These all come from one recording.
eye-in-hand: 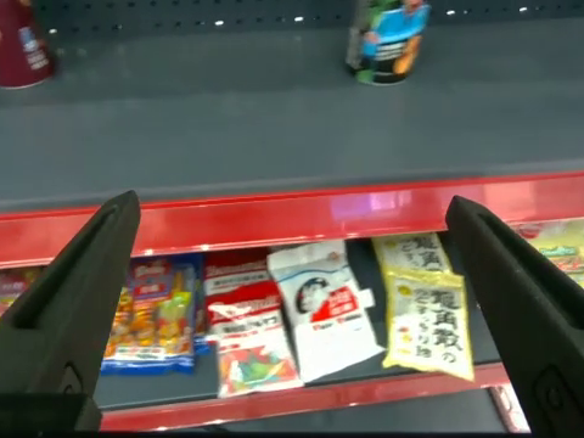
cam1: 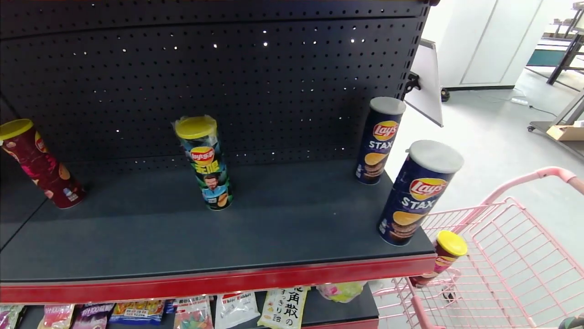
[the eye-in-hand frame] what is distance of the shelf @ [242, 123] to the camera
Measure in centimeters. 35.4
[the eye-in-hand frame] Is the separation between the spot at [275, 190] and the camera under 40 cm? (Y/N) Y
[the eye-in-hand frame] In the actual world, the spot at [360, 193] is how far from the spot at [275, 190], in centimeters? 6.4
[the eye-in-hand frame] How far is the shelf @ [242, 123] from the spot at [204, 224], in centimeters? 11.1
